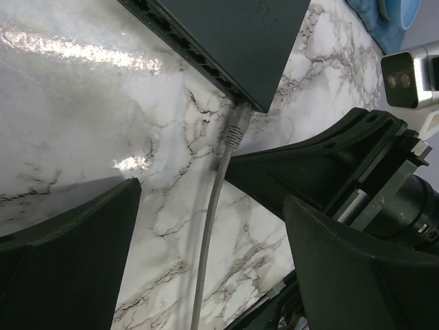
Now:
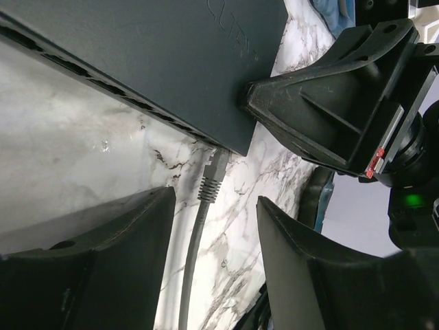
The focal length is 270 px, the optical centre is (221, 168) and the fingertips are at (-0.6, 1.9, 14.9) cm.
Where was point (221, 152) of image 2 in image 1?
[245, 106]
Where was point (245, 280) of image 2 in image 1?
[268, 258]
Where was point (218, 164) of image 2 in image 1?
[242, 115]
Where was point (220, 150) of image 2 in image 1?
[244, 104]
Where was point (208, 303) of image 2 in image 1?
[228, 260]
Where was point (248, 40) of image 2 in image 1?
[270, 9]
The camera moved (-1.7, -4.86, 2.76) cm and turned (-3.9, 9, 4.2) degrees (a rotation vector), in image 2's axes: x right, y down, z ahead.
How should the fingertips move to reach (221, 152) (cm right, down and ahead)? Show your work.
Match in image 1: (245, 106)
Lens distortion: small
Corrected for the turn = (245, 106) rotated by (3.9, -9, -4.2) degrees = (197, 86)
Disparity in y = 86 − 152 = -66 px
Pixels from centre = 86 − 168 = -82 px
Depth = (focal length × move down − pixels from centre × move ahead) ÷ disparity = (270 × (-4.86) − (-82) × 2.76) ÷ (-66) = (-1312.2 − (-226.32)) ÷ (-66) = -1085.88 ÷ (-66) = 16.5 cm
Right of the camera = (x − centre x) × depth ÷ focal length = (221 − 221) × 16.5 ÷ 270 = 0.0 cm
Down from the camera = (y − centre y) × depth ÷ focal length = (152 − 168) × 16.5 ÷ 270 = -1.0 cm
From the fingertips = (right, down, depth) − fingertips = (0.0, -1.0, 16.5) − (-0.6, 1.9, 14.9) = (0.6, -2.9, 1.6) cm
Between the fingers? no
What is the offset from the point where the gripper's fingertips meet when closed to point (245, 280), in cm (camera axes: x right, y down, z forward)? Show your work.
Match in image 1: (268, 258)
Lens distortion: small
Corrected for the turn = (268, 258) rotated by (3.9, -9, -4.2) degrees = (230, 235)
Disparity in y = 235 − 280 = -45 px
Pixels from centre = 235 − 168 = 67 px
Depth = (focal length × move down − pixels from centre × move ahead) ÷ disparity = (270 × (-4.86) − 67 × 2.76) ÷ (-45) = (-1312.2 − 184.92) ÷ (-45) = -1497.12 ÷ (-45) = 33.3 cm
Right of the camera ≈ 3.1 cm
Down from the camera ≈ 13.9 cm
From the fingertips = (right, down, depth) − fingertips = (3.1, 13.9, 33.3) − (-0.6, 1.9, 14.9) = (3.7, 12.0, 18.4) cm
Between the fingers? no
